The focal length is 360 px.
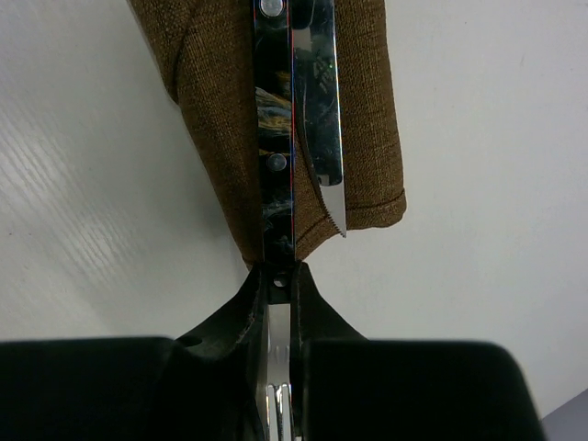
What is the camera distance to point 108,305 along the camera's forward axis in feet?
0.521

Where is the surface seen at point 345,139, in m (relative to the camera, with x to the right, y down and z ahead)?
(0.019, -0.033, 0.141)

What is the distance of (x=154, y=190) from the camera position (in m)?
0.145

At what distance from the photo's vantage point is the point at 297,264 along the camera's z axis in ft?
0.448

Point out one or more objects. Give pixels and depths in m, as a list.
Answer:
- case (367, 138): 0.141 m
- knife (320, 110): 0.133 m
- fork (278, 165): 0.123 m

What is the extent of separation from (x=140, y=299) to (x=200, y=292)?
27 millimetres

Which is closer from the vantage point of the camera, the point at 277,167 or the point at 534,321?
the point at 277,167

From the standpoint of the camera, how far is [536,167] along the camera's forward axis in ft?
0.743

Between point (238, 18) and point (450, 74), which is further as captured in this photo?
point (450, 74)

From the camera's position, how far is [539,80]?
195mm

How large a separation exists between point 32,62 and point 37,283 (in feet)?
0.272

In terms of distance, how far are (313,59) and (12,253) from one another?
5.19 inches

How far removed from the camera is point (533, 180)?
0.231 metres

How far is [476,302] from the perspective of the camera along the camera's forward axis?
0.883 feet

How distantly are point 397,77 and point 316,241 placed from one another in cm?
8.2

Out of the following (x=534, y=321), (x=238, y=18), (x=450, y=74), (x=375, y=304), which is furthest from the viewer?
(x=534, y=321)

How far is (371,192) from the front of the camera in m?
0.153

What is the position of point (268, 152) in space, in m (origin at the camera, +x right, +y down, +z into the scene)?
(-0.009, -0.023, 0.122)
